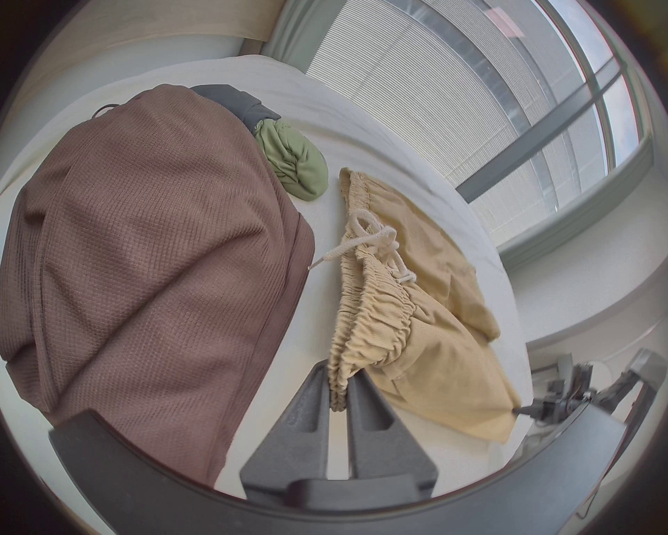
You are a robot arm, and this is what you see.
Distance from camera to the spot at <402, 150>: does it exceed 100 cm? Answer yes or no. Answer: No
depth of the spot at <250, 280>
Tell me briefly. Answer: Approximately 12.5 cm.
Could you check which is nearer to the camera, the spot at <294, 324> or the spot at <192, 254>? Tell me briefly. Answer: Going with the spot at <192, 254>.
Distance, the spot at <294, 324> to the spot at <192, 254>? Tell me briefly. Answer: ~9.8 cm
